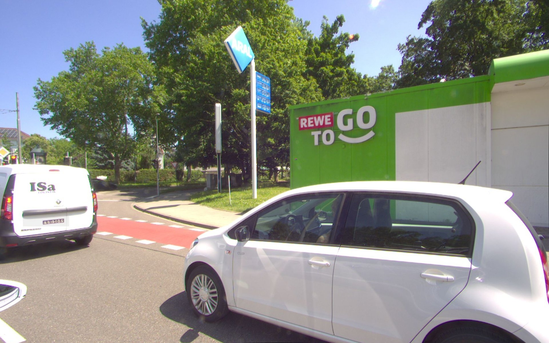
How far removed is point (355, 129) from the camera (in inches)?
353

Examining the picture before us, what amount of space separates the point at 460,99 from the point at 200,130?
22.1 m

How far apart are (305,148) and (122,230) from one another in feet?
20.8

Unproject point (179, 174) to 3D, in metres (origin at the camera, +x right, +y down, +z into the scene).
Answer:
(-22.14, -0.44, 65.49)

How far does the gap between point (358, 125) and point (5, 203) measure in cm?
857

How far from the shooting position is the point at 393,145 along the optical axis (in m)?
8.40

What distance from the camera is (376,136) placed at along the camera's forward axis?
8.66 meters

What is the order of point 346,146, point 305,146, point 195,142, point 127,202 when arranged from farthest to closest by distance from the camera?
point 195,142 → point 127,202 → point 305,146 → point 346,146

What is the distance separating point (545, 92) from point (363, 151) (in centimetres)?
446

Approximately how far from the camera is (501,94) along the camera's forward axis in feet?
23.7

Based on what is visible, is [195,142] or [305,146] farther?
[195,142]

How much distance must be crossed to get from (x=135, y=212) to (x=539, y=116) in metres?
14.3

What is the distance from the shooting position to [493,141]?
7256mm

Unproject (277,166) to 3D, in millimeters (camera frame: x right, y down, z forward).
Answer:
(333, -1100, 31213)

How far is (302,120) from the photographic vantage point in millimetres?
9902

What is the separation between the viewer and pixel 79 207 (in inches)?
235

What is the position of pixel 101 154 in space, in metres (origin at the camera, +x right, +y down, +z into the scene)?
(-34.66, -4.25, 56.14)

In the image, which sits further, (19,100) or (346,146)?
(19,100)

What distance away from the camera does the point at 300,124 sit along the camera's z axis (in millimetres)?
9958

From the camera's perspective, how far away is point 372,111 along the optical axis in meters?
8.60

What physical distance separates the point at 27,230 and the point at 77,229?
80 centimetres

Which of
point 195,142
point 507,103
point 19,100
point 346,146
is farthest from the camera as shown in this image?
point 19,100

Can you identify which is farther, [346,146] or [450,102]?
[346,146]
